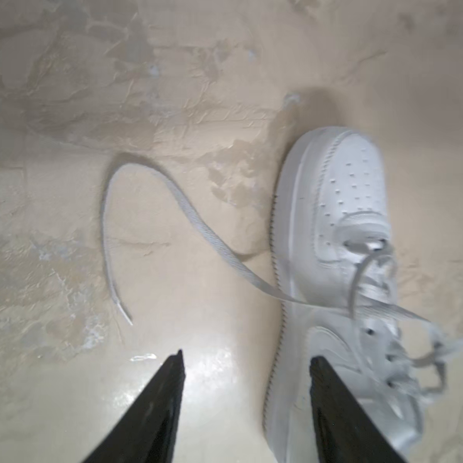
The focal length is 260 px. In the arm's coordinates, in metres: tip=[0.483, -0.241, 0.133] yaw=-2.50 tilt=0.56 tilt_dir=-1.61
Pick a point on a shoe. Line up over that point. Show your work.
Shoe: pixel (329, 219)
Where the gripper would land: (188, 288)
Gap right in the picture ≈ 0.086 m
Gap up in the picture ≈ 0.051 m
Picture right, in the arm's axes = (cos(yaw), sin(yaw)) = (cos(-2.50), sin(-2.50)) = (-0.801, -0.598)
Picture up, in the arm's axes = (-sin(yaw), cos(yaw)) = (0.598, -0.801)
Move = gap right × picture right + gap up × picture up = 0.086 × (-0.801, -0.598) + 0.051 × (0.598, -0.801) = (-0.038, -0.092) m
Goal = tip + move = (0.483, -0.241) + (-0.038, -0.092) = (0.445, -0.333) m
Length of the move = √((-0.038)² + (-0.092)²) = 0.100 m
Lined up already (within 0.02 m)? 0.100 ≥ 0.02, so no
